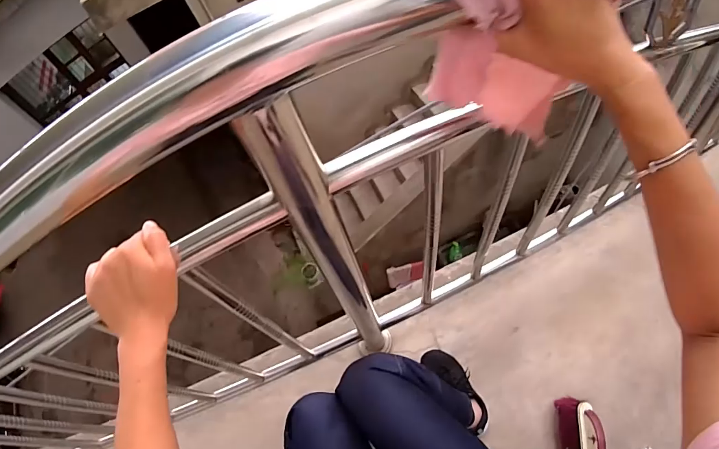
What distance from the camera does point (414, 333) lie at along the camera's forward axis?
41.19 inches

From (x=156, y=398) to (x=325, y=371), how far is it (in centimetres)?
73.2

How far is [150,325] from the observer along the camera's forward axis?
0.324 m

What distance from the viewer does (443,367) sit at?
0.935 m

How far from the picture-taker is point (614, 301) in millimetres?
1015

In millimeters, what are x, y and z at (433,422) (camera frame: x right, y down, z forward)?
(112, 273, 546)

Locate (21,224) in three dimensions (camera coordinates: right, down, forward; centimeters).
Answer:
(-22.2, -1.0, 21.7)

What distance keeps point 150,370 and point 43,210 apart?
0.540 feet

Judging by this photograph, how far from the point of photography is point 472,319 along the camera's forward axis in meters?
1.043

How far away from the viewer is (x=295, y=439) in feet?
1.950

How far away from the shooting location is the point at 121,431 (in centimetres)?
27.9

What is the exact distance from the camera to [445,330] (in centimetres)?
104.5

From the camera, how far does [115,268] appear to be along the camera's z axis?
1.087 ft

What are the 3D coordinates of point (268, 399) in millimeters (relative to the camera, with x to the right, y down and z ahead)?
(-223, 439, 983)
